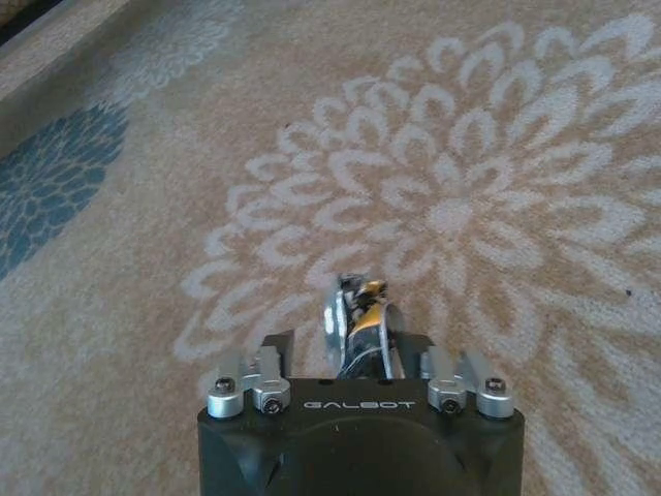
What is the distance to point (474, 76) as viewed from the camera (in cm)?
35.2

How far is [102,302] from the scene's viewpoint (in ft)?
1.245

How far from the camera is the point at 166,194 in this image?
43.9 centimetres

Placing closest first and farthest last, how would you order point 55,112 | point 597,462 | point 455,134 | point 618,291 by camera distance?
point 597,462
point 618,291
point 455,134
point 55,112

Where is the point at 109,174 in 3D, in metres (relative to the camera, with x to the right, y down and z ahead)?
(-0.278, -0.099, 0.518)

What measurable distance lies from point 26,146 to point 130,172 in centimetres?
35.7

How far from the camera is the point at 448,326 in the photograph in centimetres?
24.0

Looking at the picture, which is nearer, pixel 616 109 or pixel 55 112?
pixel 616 109

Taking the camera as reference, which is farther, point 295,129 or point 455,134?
point 295,129

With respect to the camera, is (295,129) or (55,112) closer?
(295,129)

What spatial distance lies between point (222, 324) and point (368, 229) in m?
0.132

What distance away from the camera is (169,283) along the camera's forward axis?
35.7 cm

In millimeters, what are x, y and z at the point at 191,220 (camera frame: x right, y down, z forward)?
(-131, -29, 394)

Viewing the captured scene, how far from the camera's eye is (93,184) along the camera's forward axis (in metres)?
0.522

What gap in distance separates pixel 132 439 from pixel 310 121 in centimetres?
31.8

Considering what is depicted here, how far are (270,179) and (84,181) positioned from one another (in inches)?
12.25

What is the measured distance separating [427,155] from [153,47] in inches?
25.12

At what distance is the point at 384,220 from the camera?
0.302m

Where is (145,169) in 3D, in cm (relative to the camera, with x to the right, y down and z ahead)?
(-21.9, -9.8, 48.9)

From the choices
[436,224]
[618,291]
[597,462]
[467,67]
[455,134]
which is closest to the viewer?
[597,462]

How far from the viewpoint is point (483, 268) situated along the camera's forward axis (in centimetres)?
25.1

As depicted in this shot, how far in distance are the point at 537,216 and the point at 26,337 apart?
1.523ft

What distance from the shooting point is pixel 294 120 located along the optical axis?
42.2cm
